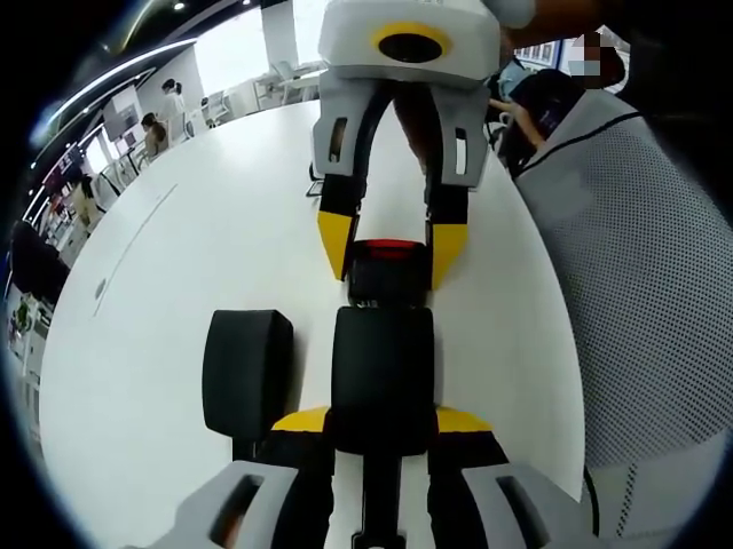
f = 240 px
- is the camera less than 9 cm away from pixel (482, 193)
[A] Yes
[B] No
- [B]
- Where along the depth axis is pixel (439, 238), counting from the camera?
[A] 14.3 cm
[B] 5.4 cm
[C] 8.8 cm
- [A]
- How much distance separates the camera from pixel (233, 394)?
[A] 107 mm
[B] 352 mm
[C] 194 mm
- [A]
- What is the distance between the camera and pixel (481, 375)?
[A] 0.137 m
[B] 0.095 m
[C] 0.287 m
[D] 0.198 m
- [A]
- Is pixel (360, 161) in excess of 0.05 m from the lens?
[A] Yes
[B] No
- [A]
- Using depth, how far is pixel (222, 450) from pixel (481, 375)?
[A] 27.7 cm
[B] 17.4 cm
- [B]
